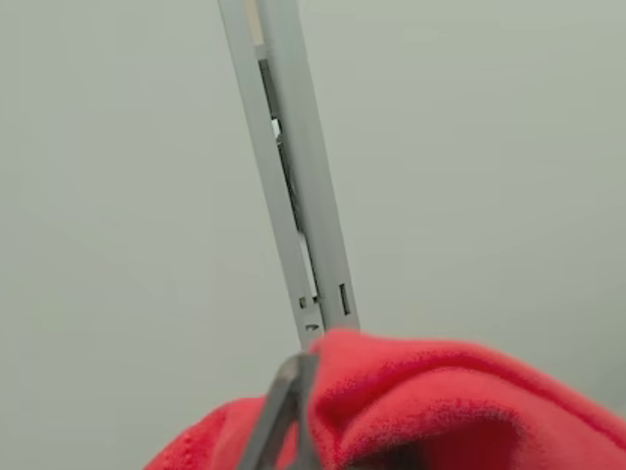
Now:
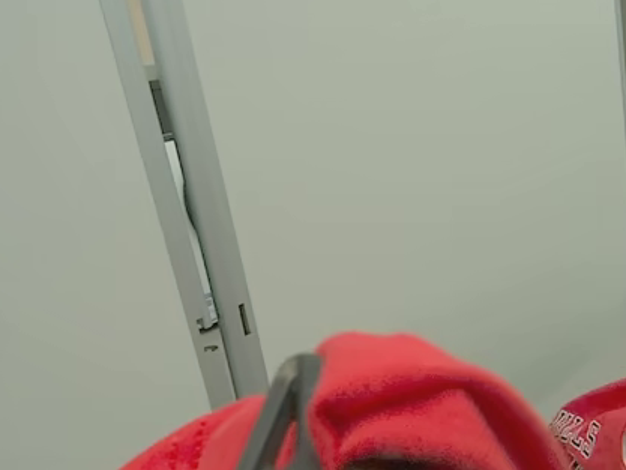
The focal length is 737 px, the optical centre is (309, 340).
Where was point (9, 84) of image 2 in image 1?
[126, 65]
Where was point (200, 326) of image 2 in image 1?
[302, 304]
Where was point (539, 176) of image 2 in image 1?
out of view
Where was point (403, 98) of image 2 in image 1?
[507, 76]
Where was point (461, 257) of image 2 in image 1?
[561, 240]
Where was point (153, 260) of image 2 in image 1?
[258, 239]
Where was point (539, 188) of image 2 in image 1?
out of view
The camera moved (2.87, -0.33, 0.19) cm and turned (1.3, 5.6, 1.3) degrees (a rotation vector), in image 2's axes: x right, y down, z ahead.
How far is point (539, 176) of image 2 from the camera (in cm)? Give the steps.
Match in image 1: out of view, so can't triangulate
Depth ≈ 117.7 cm
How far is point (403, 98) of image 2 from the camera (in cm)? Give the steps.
Match in image 1: (507, 76)
Lens distortion: small
With the camera's turn undone = (507, 76) rotated by (-1.3, -5.6, -1.3) degrees = (425, 96)
Disparity in x = 425 - 403 = 22 px
Pixels from centre = 425 - 309 = 116 px
Depth = (focal length * move right - pixels from centre * move ahead) / disparity = (737 * 2.87 - 116 * 0.19) / 22 = (2115.19 - 22.04) / 22 = 2093.15 / 22 = 95.1 cm
